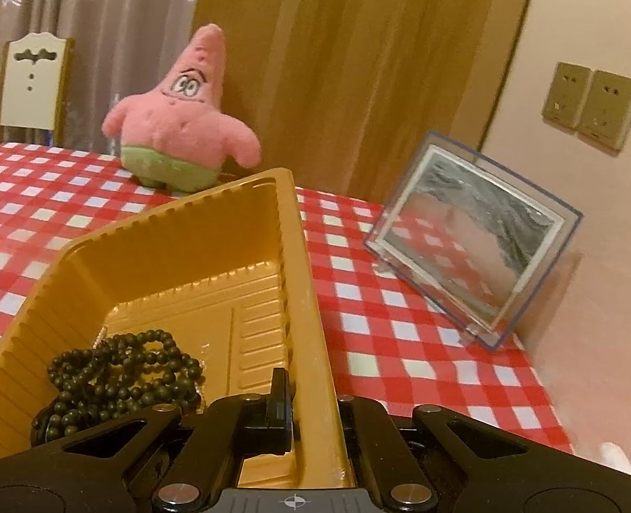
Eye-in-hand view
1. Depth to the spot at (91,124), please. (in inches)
53.5 inches
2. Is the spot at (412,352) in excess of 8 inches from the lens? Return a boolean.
true
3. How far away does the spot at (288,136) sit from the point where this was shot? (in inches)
23.8 inches
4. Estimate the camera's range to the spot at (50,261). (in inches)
13.4 inches
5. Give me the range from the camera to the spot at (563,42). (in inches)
16.0 inches
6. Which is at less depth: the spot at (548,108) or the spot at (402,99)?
the spot at (548,108)
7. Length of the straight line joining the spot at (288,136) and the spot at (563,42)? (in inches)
17.6 inches
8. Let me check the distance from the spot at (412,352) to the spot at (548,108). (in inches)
14.8 inches
